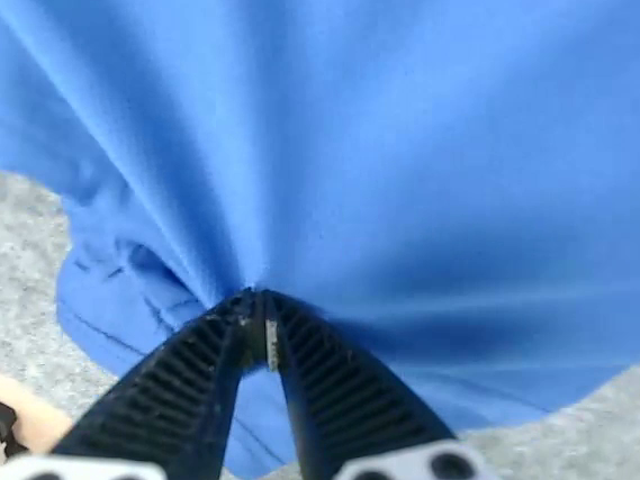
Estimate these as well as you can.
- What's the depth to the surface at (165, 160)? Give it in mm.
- 124mm.
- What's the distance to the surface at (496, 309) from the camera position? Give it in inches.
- Somewhere near 5.3in.
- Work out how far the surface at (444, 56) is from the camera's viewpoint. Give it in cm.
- It's roughly 10.8cm from the lens.
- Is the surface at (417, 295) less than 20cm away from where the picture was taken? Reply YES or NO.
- YES.
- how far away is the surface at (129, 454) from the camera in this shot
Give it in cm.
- Roughly 8.0cm.
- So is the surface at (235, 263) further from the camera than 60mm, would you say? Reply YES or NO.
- YES.
